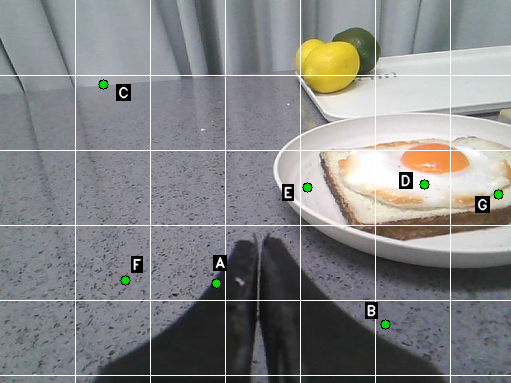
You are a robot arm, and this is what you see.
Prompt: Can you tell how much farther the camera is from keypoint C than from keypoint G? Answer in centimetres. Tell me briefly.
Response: Roughly 44.4 cm farther from the camera.

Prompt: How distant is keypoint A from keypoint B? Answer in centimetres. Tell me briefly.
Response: Best guess: 12.1 cm.

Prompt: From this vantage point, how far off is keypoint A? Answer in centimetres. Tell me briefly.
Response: 9.2 cm, roughly.

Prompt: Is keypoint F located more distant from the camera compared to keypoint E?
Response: Nope.

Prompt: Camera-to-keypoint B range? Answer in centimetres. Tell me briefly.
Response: Looks like 18.1 cm.

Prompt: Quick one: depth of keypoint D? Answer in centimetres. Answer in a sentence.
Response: It's 24.4 cm away.

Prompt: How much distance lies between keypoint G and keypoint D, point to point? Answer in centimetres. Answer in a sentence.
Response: I'd say 4.1 cm.

